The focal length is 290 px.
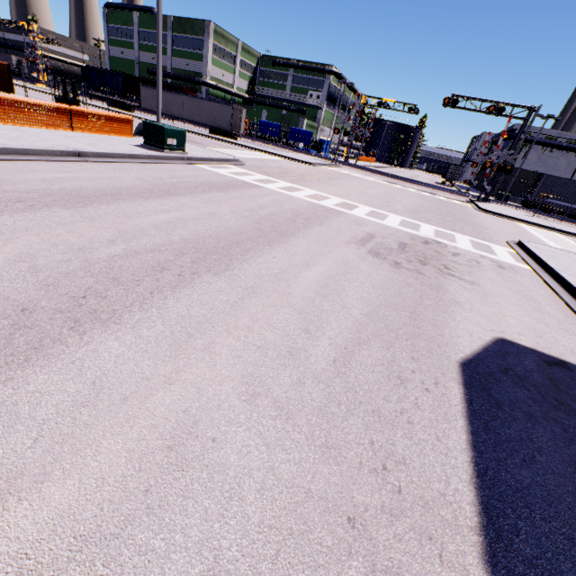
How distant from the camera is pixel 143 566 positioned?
5.26 ft

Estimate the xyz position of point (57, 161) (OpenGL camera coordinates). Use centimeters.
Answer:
(-716, 392, -894)

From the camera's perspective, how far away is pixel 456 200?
94.4ft

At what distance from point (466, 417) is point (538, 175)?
4409 centimetres

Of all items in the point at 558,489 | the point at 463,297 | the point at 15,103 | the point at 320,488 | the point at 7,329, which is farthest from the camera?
the point at 15,103

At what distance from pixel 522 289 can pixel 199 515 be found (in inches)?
351

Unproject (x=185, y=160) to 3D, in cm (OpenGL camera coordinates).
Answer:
(-496, 619, -1399)

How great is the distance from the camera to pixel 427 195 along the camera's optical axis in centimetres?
2630

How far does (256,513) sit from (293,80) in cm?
7162

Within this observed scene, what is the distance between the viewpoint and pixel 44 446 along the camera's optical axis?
2.02 m

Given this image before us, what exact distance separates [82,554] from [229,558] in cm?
81

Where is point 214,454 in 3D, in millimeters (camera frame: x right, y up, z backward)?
(-565, -1278, -2217)

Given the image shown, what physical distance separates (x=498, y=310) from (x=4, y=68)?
3297 centimetres

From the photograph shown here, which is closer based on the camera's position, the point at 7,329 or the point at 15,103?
the point at 7,329

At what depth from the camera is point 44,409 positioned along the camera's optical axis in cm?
224

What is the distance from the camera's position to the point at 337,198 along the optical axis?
1412cm

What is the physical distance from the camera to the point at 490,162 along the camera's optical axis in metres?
27.9

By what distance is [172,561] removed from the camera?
165 cm

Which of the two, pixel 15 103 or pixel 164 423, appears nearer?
pixel 164 423

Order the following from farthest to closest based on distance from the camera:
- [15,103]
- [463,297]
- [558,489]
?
[15,103] > [463,297] > [558,489]

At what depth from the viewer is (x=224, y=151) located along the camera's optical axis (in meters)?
22.5

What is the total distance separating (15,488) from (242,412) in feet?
4.97

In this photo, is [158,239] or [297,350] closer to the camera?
[297,350]
